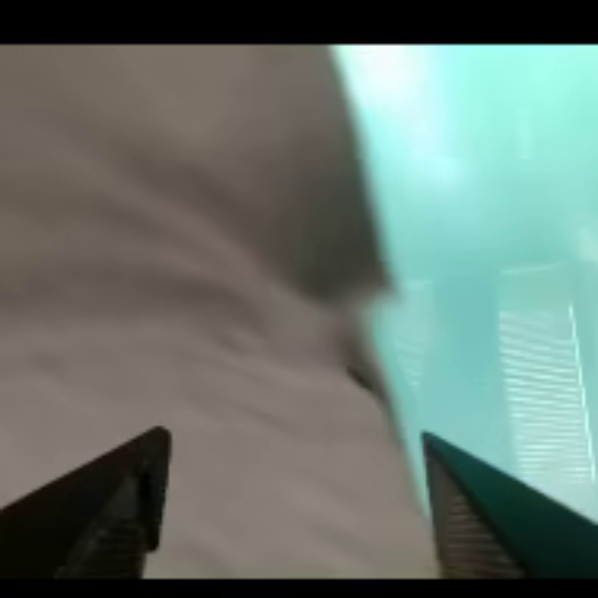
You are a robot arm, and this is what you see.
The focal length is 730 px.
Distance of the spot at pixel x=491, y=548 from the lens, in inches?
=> 5.7 in.
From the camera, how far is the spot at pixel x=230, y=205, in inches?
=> 8.1 in.
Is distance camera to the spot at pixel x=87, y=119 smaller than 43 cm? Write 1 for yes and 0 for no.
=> 1
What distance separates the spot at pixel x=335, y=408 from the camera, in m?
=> 0.260 m.
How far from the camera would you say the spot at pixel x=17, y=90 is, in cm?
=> 18.8 cm.
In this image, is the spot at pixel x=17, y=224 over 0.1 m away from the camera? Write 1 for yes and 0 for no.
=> 1
